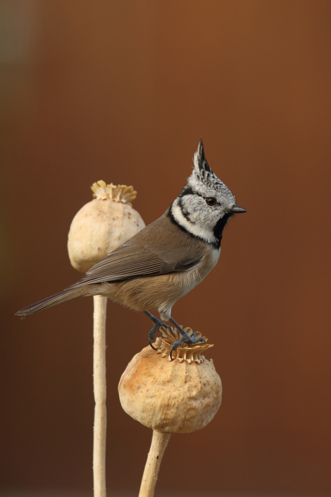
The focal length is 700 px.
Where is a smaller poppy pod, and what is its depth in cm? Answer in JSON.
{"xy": [102, 224], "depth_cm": 30.7}
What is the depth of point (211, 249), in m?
0.347
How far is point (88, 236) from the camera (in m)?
0.308
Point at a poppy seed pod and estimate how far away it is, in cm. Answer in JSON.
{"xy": [171, 386], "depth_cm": 26.4}
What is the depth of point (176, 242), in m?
0.349
